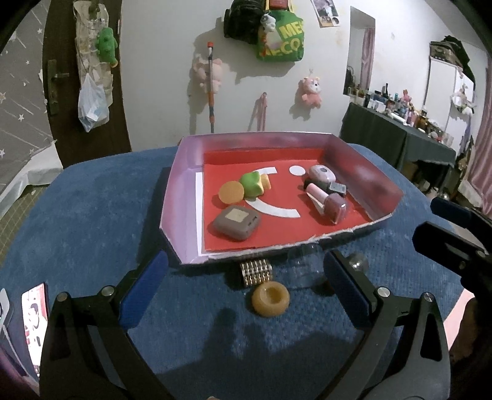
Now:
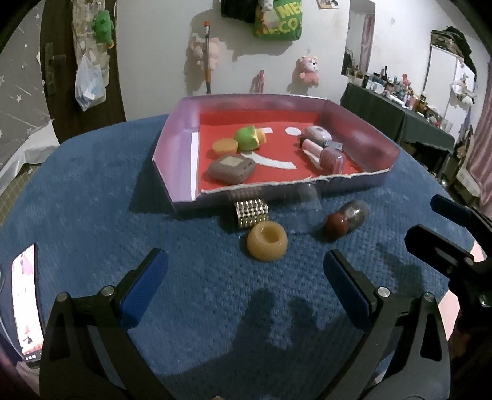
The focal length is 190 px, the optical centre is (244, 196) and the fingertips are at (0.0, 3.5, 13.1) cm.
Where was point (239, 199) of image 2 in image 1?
[244, 260]
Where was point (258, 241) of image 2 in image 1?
[262, 301]
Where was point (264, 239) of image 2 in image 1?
[268, 299]
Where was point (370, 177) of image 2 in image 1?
[372, 225]
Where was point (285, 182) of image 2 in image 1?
[289, 245]
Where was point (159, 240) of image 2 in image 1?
[169, 296]
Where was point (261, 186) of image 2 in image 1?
[266, 250]
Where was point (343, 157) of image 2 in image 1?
[347, 204]
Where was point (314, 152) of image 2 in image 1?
[318, 198]
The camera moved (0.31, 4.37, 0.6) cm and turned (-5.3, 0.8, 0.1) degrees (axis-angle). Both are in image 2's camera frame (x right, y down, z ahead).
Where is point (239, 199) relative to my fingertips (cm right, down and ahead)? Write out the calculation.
In image 1: (244, 260)
Lens distortion: small
Corrected for the turn = (244, 260) rotated by (5.3, -0.8, -0.1) degrees = (241, 241)
Disparity in y = 241 - 199 = 42 px
Pixels from centre = 241 - 196 = 45 px
Depth = (focal length * move down - pixels from centre * move ahead) / disparity = (190 * 4.37 - 45 * 0.6) / 42 = (830.3 - 27) / 42 = 803.3 / 42 = 19.1 cm
Right of the camera = (x - centre x) * depth / focal length = (239 - 244) * 19.1 / 190 = -0.5 cm
Down from the camera = (y - centre y) * depth / focal length = (199 - 196) * 19.1 / 190 = 0.3 cm
Offset = (right, down, depth) - fingertips = (-0.5, 0.3, 19.1) - (0.0, 3.5, 13.1) = (-0.5, -3.2, 6.0) cm
Between the fingers? no
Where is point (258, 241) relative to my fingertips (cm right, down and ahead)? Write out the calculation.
In image 1: (262, 301)
Lens distortion: too large to triangulate
Estimated depth ≈ 15.6 cm
Right of the camera = (x - centre x) * depth / focal length = (258 - 244) * 15.6 / 190 = 1.1 cm
Down from the camera = (y - centre y) * depth / focal length = (241 - 196) * 15.6 / 190 = 3.7 cm
Offset = (right, down, depth) - fingertips = (1.1, 3.7, 15.6) - (0.0, 3.5, 13.1) = (1.1, 0.2, 2.5) cm
Between the fingers? no
